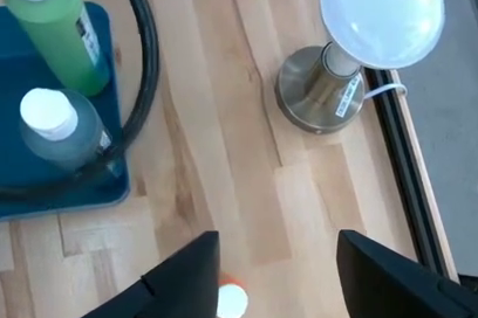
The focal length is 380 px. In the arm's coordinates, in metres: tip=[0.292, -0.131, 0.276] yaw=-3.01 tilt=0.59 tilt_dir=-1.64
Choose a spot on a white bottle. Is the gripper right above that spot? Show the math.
White bottle: at (67, 137)
Where the gripper would land: (223, 264)
Gap right in the picture ≈ -0.109 m
Gap up in the picture ≈ 0.075 m
Picture right, in the arm's axes = (cos(yaw), sin(yaw)) = (cos(-3.01), sin(-3.01)) = (-0.991, -0.131)
Picture up, in the arm's axes = (-sin(yaw), cos(yaw)) = (0.131, -0.991)
Move = gap right * picture right + gap up * picture up = -0.109 * (-0.991, -0.131) + 0.075 * (0.131, -0.991) = (0.118, -0.060) m
Goal = tip + move = (0.292, -0.131) + (0.118, -0.060) = (0.410, -0.191) m
Distance to move = sqrt(0.118^2 + (-0.060)^2) = 0.132 m
Lined up (within 0.02 m)? 0.132 >= 0.02, so no
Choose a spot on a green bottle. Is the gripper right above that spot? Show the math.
Green bottle: at (43, 0)
Where the gripper would land: (223, 264)
Gap right in the picture ≈ -0.134 m
Gap up in the picture ≈ 0.170 m
Picture right, in the arm's axes = (cos(yaw), sin(yaw)) = (cos(-3.01), sin(-3.01)) = (-0.991, -0.131)
Picture up, in the arm's axes = (-sin(yaw), cos(yaw)) = (0.131, -0.991)
Move = gap right * picture right + gap up * picture up = -0.134 * (-0.991, -0.131) + 0.170 * (0.131, -0.991) = (0.155, -0.151) m
Goal = tip + move = (0.292, -0.131) + (0.155, -0.151) = (0.447, -0.282) m
Distance to move = sqrt(0.155^2 + (-0.151)^2) = 0.216 m
Lined up (within 0.02 m)? 0.216 >= 0.02, so no
